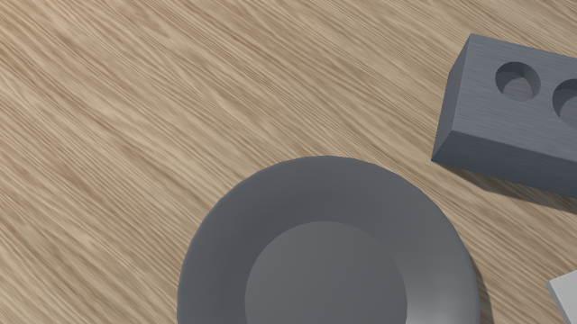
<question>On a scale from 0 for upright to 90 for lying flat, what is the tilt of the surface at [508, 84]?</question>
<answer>90 deg.</answer>
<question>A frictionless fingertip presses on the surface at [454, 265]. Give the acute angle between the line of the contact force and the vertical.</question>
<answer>31 deg.</answer>
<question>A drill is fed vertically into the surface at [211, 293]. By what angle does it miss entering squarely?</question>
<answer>31 deg.</answer>
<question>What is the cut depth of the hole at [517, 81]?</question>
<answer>0.013 meters.</answer>
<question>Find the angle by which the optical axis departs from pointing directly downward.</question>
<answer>21 deg.</answer>
